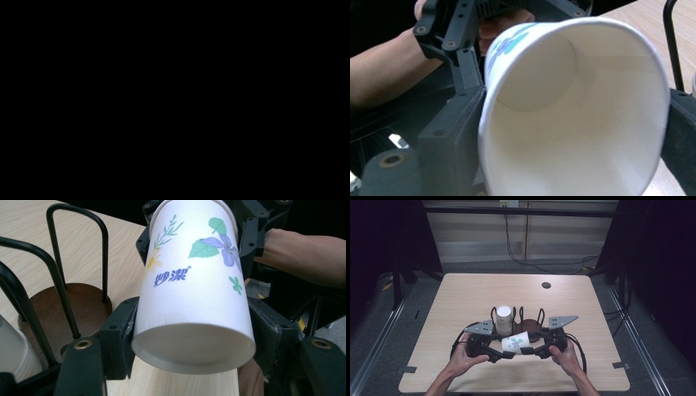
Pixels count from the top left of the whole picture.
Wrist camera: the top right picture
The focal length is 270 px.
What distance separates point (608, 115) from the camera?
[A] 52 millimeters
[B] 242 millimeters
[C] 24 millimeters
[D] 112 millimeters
D
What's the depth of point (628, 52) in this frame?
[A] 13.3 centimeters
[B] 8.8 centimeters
B
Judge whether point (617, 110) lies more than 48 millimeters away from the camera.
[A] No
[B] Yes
B
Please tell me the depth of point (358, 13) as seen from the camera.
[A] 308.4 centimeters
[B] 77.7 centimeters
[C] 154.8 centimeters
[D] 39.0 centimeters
B
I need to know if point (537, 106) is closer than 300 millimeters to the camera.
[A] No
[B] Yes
B
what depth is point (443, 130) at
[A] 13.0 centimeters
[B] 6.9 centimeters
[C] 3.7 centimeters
B
